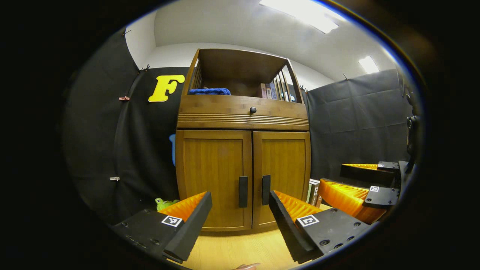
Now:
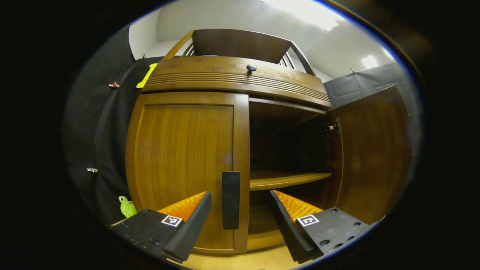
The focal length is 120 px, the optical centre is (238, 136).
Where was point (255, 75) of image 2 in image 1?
[256, 114]
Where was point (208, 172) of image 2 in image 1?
[230, 176]
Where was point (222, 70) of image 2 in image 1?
[234, 112]
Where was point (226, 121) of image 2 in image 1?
[238, 149]
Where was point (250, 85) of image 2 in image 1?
[253, 123]
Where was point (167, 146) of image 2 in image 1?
[206, 164]
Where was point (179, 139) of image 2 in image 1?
[213, 160]
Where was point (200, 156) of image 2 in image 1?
[225, 168]
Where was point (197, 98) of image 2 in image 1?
[220, 135]
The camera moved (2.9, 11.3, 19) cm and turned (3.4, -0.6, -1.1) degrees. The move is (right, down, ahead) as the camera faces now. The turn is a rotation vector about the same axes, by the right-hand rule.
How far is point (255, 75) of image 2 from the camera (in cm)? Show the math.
Match in image 1: (256, 114)
Lens distortion: too large to triangulate
Estimated depth ≈ 28.0 cm
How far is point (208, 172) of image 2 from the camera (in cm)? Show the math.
Match in image 1: (230, 176)
Lens distortion: too large to triangulate
Estimated depth ≈ 21.7 cm
